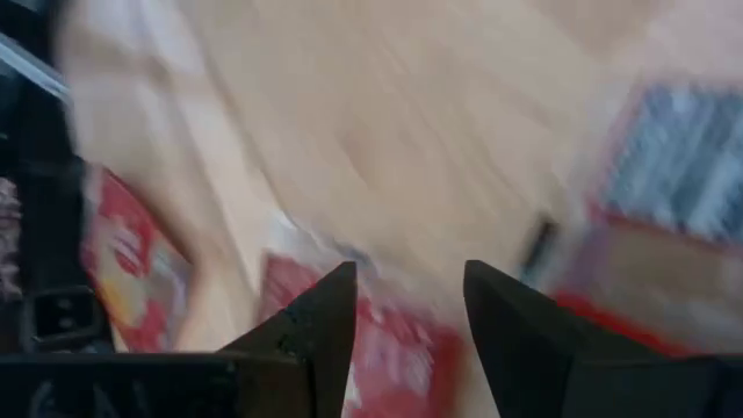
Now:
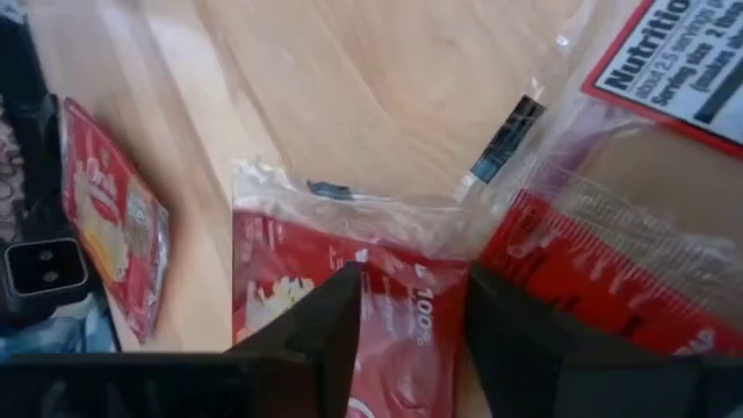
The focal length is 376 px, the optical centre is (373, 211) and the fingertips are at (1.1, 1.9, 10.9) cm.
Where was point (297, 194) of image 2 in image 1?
[325, 250]
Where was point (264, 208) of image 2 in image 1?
[294, 256]
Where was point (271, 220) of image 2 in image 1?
[299, 267]
